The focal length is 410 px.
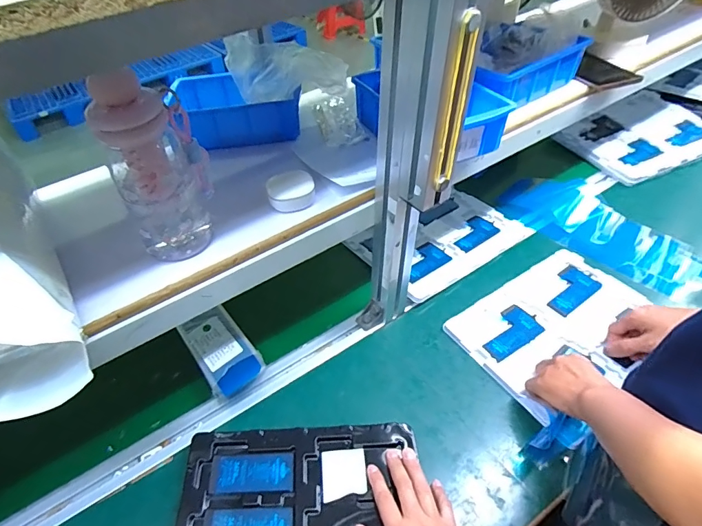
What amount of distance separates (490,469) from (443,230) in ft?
1.386

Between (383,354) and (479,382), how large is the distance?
0.446 ft

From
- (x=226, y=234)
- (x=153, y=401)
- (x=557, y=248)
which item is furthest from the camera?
(x=557, y=248)

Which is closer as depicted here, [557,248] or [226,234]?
[226,234]

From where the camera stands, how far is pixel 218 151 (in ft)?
1.888

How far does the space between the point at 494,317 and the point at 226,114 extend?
50.0cm

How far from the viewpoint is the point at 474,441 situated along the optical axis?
1.760 feet

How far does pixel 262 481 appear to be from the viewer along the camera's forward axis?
0.476m

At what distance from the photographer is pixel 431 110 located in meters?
0.381

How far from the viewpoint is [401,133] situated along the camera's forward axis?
43.0 centimetres

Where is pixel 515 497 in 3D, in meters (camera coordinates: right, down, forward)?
(0.187, 0.270, 0.498)

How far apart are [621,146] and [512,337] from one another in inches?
23.54

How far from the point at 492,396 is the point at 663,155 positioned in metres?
0.715

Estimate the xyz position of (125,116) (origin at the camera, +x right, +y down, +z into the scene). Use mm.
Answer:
(-199, -129, 346)

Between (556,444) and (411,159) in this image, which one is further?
(556,444)

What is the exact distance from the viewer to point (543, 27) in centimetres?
65.5

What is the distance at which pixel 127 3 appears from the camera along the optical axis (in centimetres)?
21.8

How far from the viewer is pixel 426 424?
547 mm

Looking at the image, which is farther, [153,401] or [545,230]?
[545,230]

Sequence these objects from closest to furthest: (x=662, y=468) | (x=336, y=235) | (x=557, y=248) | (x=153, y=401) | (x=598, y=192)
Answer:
(x=662, y=468) → (x=336, y=235) → (x=153, y=401) → (x=557, y=248) → (x=598, y=192)

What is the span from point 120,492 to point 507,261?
2.249 ft

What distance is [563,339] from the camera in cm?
63.6

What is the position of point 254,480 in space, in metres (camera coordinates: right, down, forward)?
(-0.115, 0.256, 0.477)
